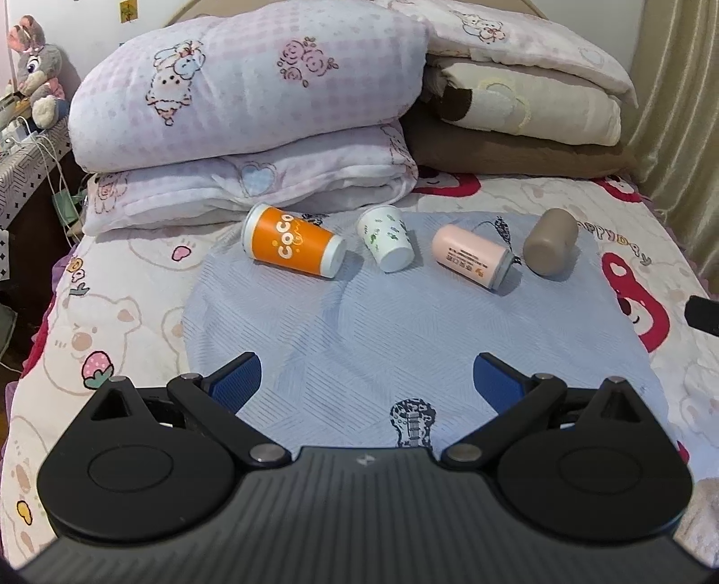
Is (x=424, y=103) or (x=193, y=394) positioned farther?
(x=424, y=103)

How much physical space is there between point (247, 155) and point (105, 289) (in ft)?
1.151

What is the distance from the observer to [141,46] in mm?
392

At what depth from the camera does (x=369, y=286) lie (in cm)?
47.0

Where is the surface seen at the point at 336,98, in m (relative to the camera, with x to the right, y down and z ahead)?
(-0.040, -0.265, 0.442)

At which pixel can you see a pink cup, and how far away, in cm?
[472, 256], 44.0 cm

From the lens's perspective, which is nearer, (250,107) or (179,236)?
(250,107)

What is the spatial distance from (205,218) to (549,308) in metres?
0.595

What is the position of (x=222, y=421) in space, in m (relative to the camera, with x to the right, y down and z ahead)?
(-0.034, 0.035, 0.071)

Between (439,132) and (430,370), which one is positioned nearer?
(430,370)

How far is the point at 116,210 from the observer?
47.8 cm

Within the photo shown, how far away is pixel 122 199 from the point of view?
472 millimetres

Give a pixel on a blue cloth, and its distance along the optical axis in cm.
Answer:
[382,341], 41.1 cm

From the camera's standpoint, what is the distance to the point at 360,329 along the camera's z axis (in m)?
0.423

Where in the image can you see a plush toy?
(36, 67)

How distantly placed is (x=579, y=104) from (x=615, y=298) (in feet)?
1.423

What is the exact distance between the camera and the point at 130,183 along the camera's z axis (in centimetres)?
47.1

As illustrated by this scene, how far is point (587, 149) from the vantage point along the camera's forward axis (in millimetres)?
654

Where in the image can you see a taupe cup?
(550, 240)

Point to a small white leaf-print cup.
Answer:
(386,242)

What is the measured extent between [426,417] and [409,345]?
0.315ft

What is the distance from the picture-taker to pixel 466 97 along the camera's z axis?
0.547 m
